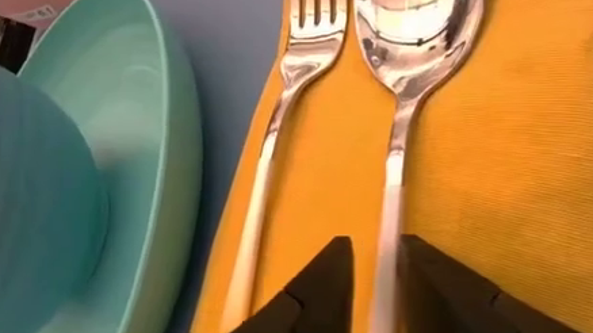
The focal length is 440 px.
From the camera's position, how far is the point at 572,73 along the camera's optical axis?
92mm

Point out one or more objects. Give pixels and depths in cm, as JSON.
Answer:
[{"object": "fork", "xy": [309, 12], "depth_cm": 15.4}]

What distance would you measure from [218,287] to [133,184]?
89 millimetres

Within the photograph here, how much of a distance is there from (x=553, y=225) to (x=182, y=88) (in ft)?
0.450

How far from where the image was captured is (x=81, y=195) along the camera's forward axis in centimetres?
19.1

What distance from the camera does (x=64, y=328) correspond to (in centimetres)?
21.8

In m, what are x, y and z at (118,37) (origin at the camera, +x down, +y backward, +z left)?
(-0.073, -0.254, 0.100)

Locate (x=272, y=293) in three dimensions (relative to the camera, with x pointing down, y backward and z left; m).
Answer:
(0.039, -0.135, 0.007)

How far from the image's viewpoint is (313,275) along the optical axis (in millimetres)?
79

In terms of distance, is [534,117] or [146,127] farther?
[146,127]

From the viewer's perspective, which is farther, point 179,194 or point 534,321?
point 179,194

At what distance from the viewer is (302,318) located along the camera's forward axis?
2.48 inches

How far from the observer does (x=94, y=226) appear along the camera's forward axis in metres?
0.202

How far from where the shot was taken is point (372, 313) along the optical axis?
0.102 metres

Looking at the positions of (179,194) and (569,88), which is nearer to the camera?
(569,88)

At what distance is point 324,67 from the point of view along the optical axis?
14.3 cm

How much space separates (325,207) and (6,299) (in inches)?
4.80

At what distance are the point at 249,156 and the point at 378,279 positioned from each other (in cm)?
6.9
